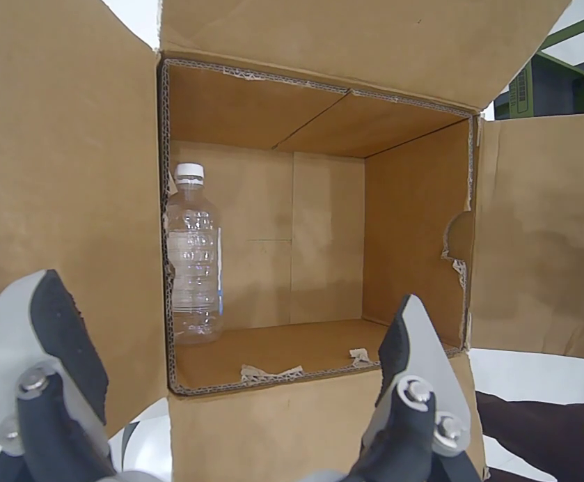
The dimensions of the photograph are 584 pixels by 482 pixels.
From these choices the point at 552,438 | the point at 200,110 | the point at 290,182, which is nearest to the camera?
the point at 200,110

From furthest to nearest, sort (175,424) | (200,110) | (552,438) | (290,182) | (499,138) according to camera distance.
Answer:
1. (552,438)
2. (290,182)
3. (499,138)
4. (200,110)
5. (175,424)

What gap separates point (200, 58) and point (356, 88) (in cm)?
12.9

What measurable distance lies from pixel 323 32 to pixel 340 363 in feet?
0.83

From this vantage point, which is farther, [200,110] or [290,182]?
[290,182]

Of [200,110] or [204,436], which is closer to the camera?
[204,436]

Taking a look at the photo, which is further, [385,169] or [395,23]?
[385,169]

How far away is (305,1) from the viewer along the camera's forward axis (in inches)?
8.89

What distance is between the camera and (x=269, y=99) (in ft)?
0.97

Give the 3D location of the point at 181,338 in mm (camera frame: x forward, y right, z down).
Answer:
(310, -108, 96)

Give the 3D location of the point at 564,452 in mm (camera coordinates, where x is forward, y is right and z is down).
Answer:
(719, 591, 450)

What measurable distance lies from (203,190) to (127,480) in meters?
0.36

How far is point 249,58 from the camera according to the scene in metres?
0.25

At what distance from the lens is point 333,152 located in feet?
1.51

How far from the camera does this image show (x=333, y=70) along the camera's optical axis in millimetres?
276

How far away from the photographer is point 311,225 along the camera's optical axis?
0.45 metres

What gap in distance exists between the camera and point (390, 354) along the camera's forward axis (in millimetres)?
109

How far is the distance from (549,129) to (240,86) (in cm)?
30.4

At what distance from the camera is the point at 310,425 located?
0.818ft

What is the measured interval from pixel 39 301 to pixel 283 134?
333mm

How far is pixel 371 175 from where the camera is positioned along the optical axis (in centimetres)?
48.5

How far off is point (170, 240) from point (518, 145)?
0.36m

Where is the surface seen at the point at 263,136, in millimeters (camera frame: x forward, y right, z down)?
(383, -32, -114)
